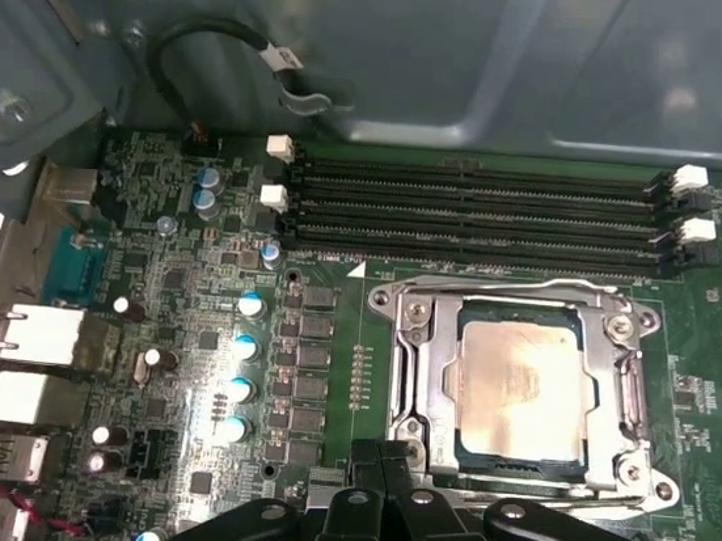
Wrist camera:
For this image, determine the depth of pixel (651, 379). (in centimeters)
Answer:
18.0 cm
Tell me how far into the scene the cpu cover at pixel (422, 389) sits, measured from the camera. (in centimeters)
Answer:
17.1 cm
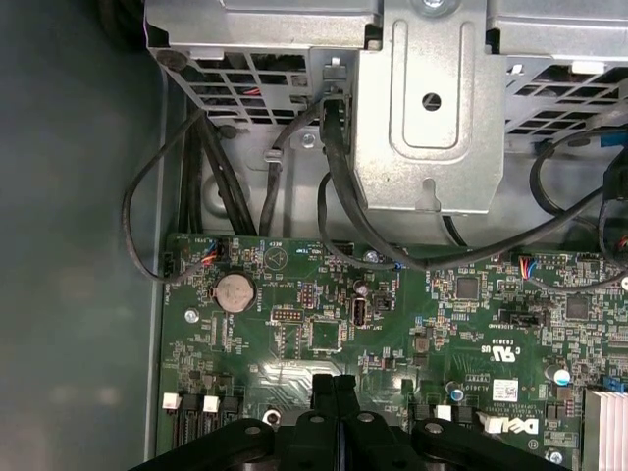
For this image, determine the depth of the grey drive cage at pixel (422, 109). (in centimeters)
Answer:
12.6 cm
Tell me how far into the scene pixel (576, 150) sits, measured from the camera. (in centimeters)
Answer:
22.0 cm
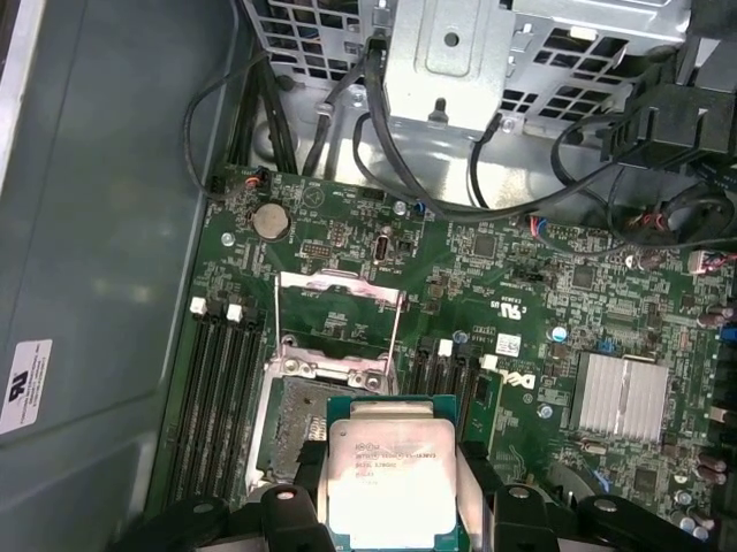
For this image, determine the depth of the finned heat sink at pixel (622, 397). (in centimeters)
Answer:
24.5 cm
Tell me how far into the scene the cpu cover at pixel (342, 308) sits, measured from the camera. (in centimeters)
Answer:
26.1 cm
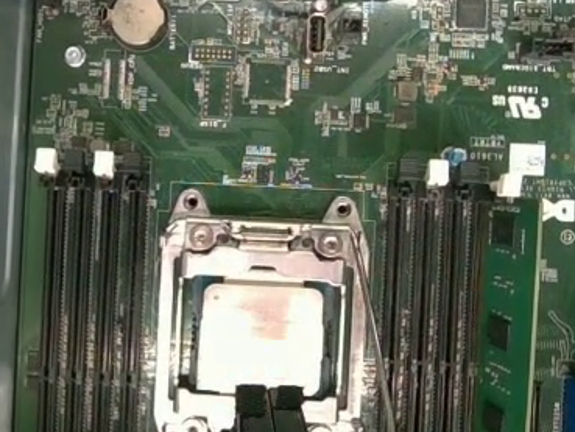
For this image, determine the depth of the silver cpu cover at pixel (261, 240). (in centimeters)
Answer:
22.3 cm
Tell me how far into the scene pixel (427, 106) sits, measured from the camera. (in centimeters)
Answer:
23.0 cm
